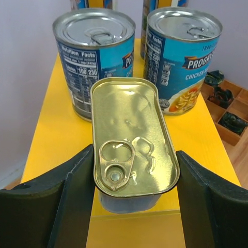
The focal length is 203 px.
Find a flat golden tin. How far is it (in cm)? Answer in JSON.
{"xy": [131, 135], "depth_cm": 14.0}
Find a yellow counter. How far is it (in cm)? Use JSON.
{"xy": [55, 135], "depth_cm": 25.5}
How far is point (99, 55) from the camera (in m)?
0.192
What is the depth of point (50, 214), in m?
0.065
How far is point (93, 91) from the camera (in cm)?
16.3
